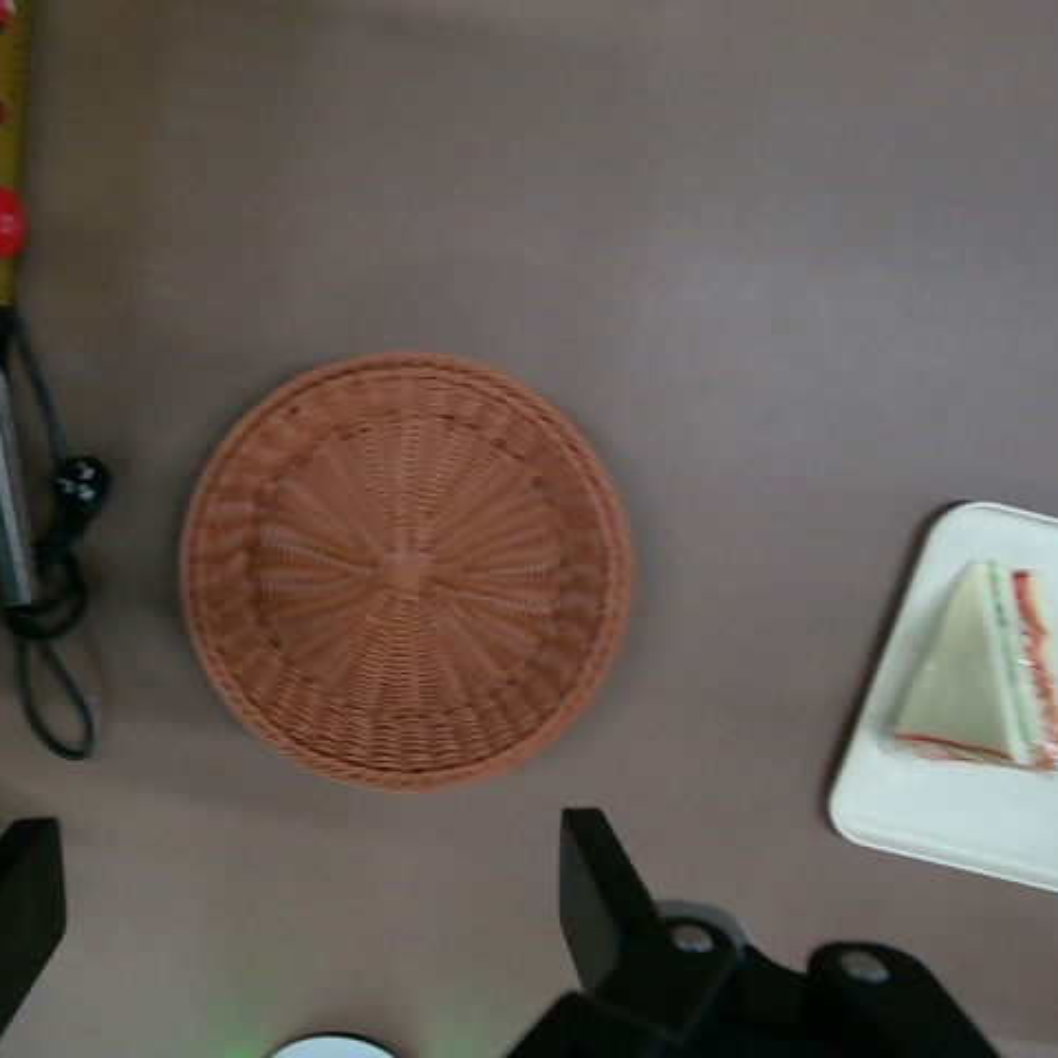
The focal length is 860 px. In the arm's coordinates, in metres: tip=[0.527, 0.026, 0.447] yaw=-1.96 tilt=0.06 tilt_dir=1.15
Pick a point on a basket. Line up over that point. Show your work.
Basket: pixel (406, 545)
Where the gripper would land: (439, 512)
Error right in the image ≈ -0.023 m
Error up in the image ≈ -0.023 m
Image right, in the arm's axes = (cos(yaw), sin(yaw)) = (cos(-1.96), sin(-1.96)) = (-0.379, -0.925)
Image up, in the arm's axes = (-sin(yaw), cos(yaw)) = (0.925, -0.379)
Move = error right * image right + error up * image up = -0.023 * (-0.379, -0.925) + (-0.023) * (0.925, -0.379) = (-0.013, 0.030) m
New position = tip + move = (0.527, 0.026) + (-0.013, 0.030) = (0.514, 0.056) m
Length of the move = sqrt((-0.013)^2 + 0.030^2) = 0.033 m
Lined up already (within 0.02 m)? 0.033 >= 0.02, so no
